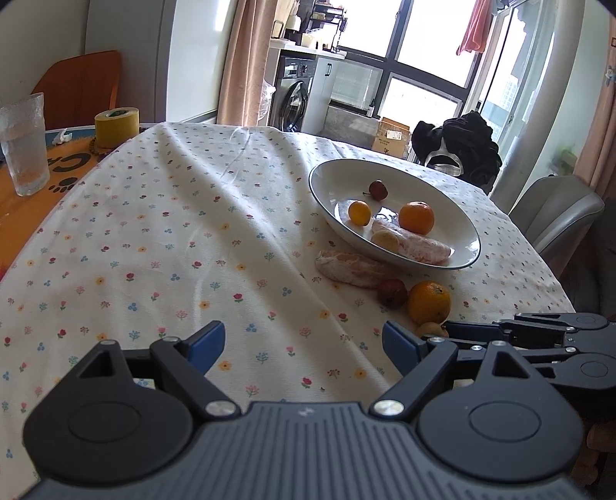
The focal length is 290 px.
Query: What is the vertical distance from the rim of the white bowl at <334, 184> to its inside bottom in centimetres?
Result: 3.2 centimeters
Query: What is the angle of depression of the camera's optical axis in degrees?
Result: 40 degrees
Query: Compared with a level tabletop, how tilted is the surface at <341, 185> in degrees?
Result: 38 degrees
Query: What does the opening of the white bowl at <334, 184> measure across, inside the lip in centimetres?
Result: 19.4 centimeters
